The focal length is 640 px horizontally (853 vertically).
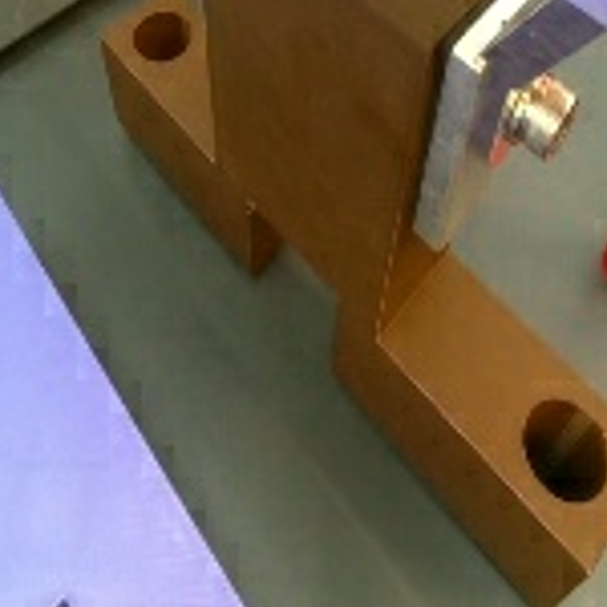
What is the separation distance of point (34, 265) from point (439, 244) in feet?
0.30

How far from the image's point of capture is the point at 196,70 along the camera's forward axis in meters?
0.22

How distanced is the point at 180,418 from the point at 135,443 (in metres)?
0.06

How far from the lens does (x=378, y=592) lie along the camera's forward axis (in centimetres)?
16.8

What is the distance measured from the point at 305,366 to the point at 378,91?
3.26 inches

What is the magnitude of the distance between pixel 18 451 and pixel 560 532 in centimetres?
12.3

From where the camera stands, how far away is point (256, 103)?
0.522 feet

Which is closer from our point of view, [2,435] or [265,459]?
[2,435]

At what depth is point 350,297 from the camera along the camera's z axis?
0.17 m

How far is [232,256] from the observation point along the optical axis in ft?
0.68

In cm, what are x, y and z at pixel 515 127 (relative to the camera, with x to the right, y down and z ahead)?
(4.0, -2.5, 11.8)

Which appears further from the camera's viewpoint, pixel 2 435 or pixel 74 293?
pixel 74 293

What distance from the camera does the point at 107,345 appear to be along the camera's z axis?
0.638 ft

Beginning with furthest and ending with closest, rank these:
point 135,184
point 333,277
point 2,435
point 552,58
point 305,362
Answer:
point 135,184 → point 305,362 → point 333,277 → point 2,435 → point 552,58

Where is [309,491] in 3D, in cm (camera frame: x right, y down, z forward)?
(0.2, 3.8, 17.8)

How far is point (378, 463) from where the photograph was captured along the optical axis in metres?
0.18

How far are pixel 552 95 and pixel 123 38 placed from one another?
6.37 inches

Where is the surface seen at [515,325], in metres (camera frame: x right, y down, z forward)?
(0.061, 0.004, 0.183)

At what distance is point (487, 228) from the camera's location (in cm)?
21.3

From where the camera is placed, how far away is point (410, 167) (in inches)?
5.19

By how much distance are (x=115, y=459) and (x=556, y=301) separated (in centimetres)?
14.2

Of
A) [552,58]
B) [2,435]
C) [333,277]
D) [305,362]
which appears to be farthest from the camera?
[305,362]

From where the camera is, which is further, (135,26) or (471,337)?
(135,26)
